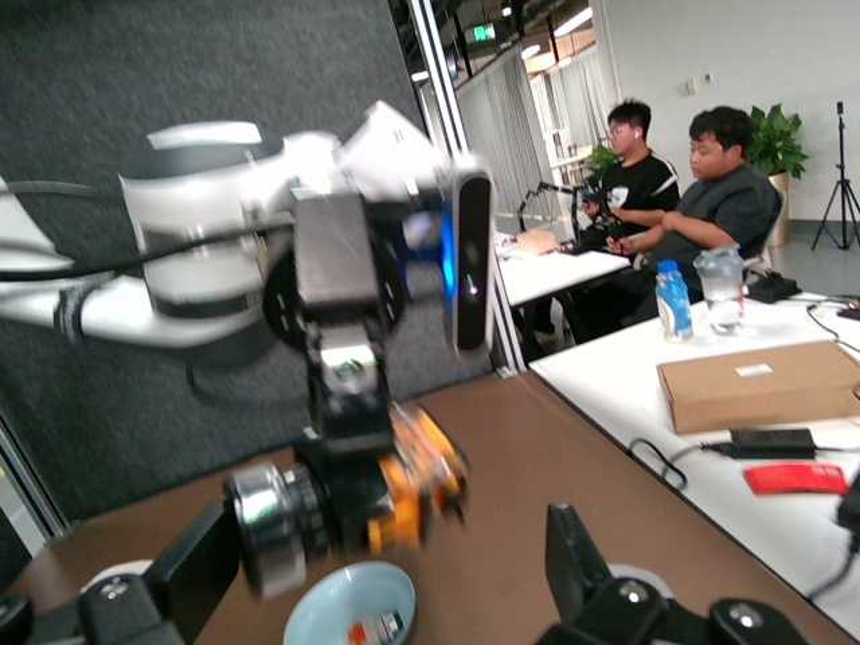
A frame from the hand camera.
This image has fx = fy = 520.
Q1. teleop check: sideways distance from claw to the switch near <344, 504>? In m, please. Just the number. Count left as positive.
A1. 0.024

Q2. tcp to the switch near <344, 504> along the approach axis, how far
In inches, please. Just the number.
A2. 1.7

